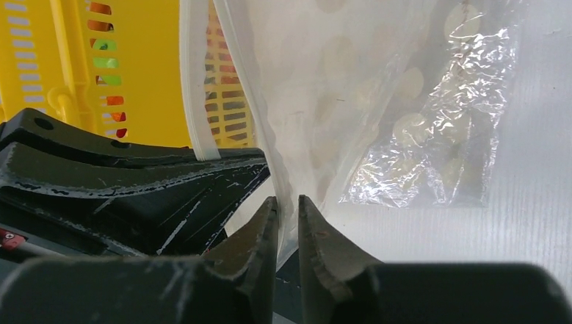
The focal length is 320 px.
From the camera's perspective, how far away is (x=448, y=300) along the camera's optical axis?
30 millimetres

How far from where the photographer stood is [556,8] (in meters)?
0.231

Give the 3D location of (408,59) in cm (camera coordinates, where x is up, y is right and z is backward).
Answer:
(9.1, 10.8, -28.0)

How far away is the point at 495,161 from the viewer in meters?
0.273

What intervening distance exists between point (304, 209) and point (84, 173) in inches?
3.65

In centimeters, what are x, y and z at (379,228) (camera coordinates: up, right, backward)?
(-7.5, 10.6, -36.2)

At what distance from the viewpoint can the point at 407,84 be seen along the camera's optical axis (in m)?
0.287

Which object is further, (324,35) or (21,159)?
(324,35)

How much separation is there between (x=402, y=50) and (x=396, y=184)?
0.129 m

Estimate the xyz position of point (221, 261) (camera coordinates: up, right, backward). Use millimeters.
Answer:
(-23, -16, -75)

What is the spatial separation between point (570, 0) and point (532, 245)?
0.192m

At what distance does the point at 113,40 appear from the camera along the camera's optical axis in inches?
11.36

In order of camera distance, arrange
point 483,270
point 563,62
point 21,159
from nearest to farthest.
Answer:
point 483,270, point 21,159, point 563,62

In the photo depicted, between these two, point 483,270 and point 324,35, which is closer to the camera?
point 483,270

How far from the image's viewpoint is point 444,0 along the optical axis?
10.39 inches

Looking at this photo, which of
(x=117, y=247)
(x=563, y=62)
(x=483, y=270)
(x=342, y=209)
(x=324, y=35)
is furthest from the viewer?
(x=342, y=209)

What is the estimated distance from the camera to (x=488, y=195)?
0.925ft

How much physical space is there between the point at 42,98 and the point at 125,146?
1.359 feet

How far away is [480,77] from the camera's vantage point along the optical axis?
0.866ft

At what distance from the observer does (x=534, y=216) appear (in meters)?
0.263

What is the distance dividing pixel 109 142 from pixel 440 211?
0.956ft

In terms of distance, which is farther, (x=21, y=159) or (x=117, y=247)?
(x=117, y=247)

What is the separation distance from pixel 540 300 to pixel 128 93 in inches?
13.15
